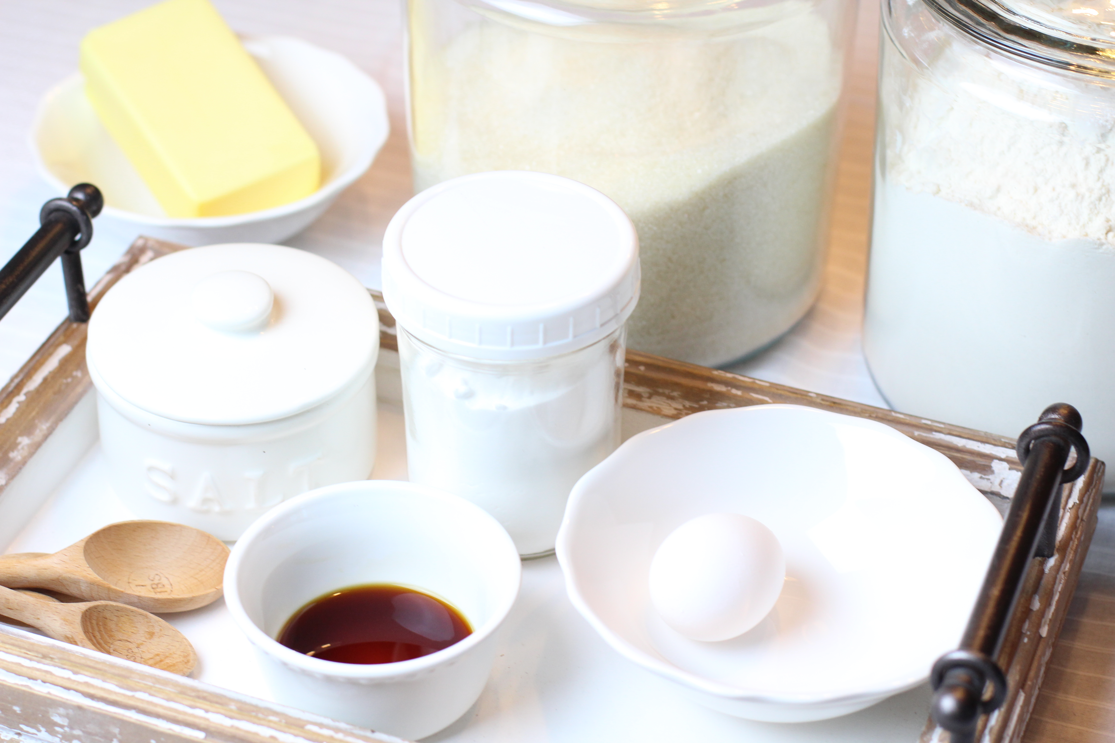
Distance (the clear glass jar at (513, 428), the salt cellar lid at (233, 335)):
11.3 cm
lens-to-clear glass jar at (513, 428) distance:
62.1 cm
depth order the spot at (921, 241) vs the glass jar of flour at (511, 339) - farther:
the spot at (921, 241)
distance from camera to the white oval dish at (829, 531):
65.1 cm
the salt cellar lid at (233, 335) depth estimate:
64.6 cm
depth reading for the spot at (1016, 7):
61.3 cm
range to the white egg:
59.0 cm
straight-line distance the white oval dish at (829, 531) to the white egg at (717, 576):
7.7 cm
